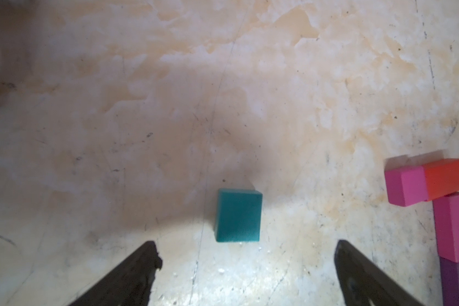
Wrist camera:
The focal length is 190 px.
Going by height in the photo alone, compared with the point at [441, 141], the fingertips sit lower.
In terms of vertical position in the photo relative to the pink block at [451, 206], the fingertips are further down.
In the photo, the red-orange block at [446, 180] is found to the right of the gripper.
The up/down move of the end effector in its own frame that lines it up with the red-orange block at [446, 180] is 2.2 cm down.
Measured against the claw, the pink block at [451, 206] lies right.
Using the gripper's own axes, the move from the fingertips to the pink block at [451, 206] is 20.7 cm right, 4.6 cm down and 7.6 cm forward.
